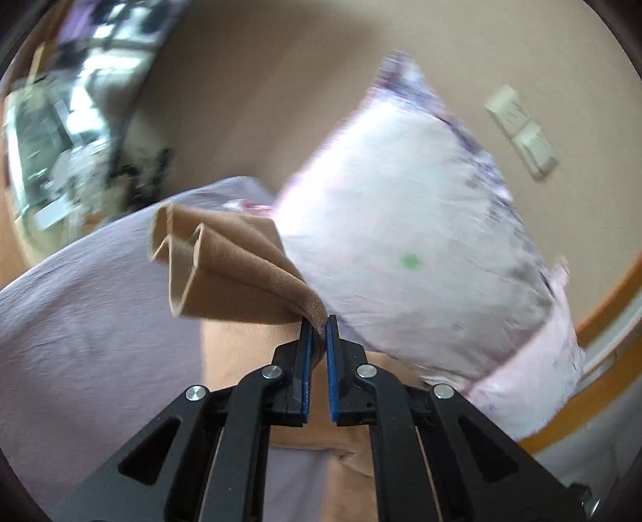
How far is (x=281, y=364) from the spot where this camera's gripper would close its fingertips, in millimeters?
50

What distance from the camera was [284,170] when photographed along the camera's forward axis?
0.491 m

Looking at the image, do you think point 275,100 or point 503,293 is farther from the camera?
point 275,100

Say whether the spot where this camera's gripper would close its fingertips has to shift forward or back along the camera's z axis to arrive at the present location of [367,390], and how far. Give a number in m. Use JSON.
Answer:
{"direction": "back", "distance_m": 0.061}

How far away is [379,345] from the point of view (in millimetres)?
376

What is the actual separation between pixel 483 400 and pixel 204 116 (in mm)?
927

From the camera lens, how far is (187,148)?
0.500 m

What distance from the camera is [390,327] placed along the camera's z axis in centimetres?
35.1

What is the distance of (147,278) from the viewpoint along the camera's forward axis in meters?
0.195

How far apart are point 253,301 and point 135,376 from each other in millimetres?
148

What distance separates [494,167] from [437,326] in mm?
284

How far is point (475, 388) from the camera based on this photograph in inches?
17.19

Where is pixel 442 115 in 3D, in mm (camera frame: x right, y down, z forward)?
(198, -237, 316)

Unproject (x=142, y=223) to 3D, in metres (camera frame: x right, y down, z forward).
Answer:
(-0.202, -0.043, 0.227)

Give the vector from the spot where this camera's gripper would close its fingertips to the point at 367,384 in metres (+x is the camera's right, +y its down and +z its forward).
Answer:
(0.015, 0.003, -0.062)

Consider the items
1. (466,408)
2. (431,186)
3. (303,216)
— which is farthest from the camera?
(303,216)

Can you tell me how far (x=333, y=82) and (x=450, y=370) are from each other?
1.902 feet

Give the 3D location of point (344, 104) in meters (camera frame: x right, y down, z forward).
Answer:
(0.045, -0.294, 0.398)

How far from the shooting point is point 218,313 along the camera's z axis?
0.299 ft

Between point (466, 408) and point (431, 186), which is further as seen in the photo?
point (431, 186)

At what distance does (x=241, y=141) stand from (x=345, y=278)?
379mm

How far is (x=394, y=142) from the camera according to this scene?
31.0 cm

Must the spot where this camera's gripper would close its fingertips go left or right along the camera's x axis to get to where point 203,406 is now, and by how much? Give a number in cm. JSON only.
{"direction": "left", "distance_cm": 3.4}

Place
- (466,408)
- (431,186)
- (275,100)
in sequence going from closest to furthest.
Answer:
(466,408), (431,186), (275,100)

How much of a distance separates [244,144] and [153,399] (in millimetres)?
501

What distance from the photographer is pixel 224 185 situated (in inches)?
14.70

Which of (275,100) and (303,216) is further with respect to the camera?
(275,100)
